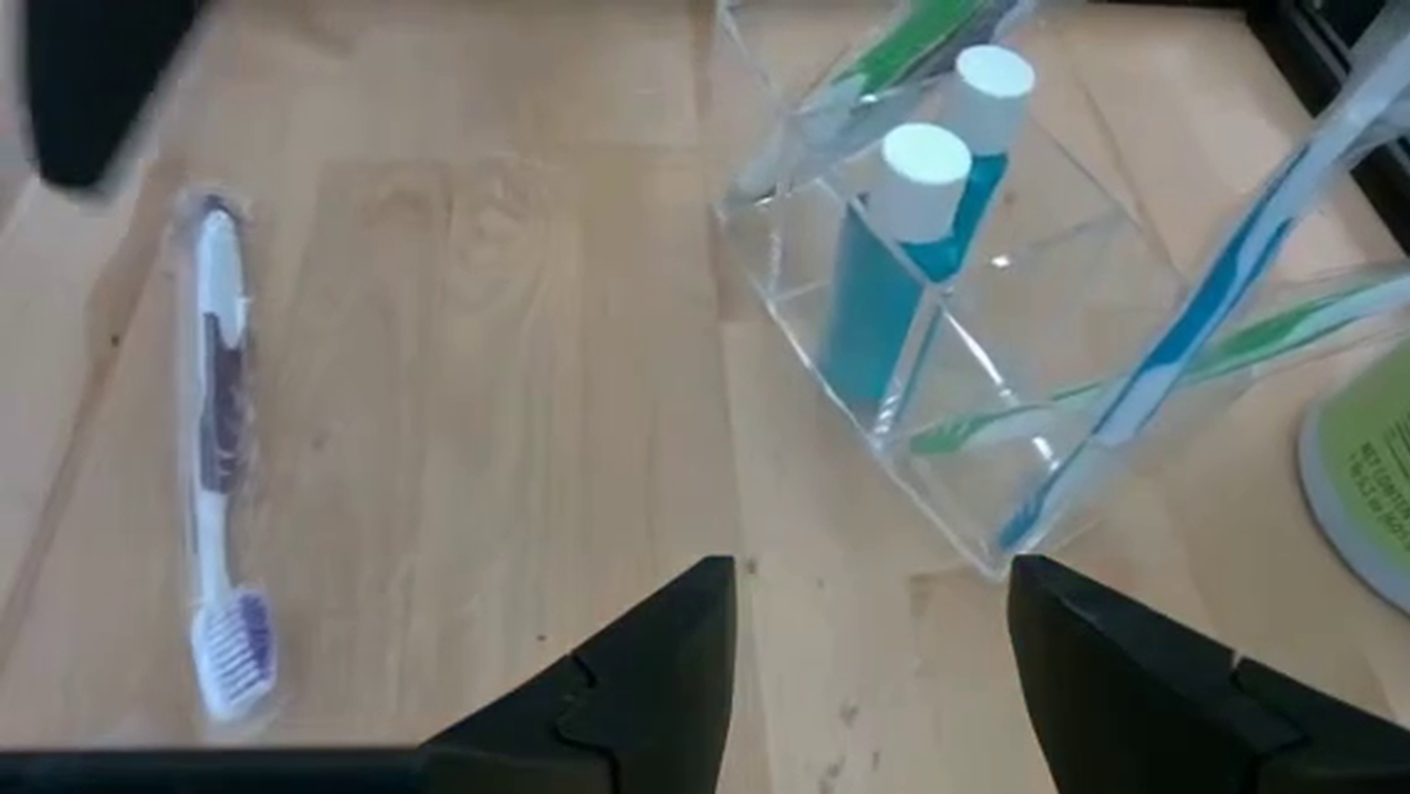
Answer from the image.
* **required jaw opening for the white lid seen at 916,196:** 21 mm
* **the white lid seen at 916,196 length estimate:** 29 mm
